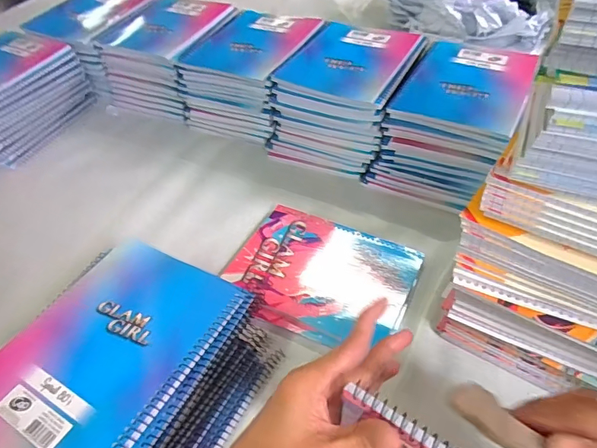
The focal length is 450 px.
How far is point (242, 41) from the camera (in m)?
0.69
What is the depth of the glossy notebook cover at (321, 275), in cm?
51.8
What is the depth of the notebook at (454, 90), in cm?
57.7
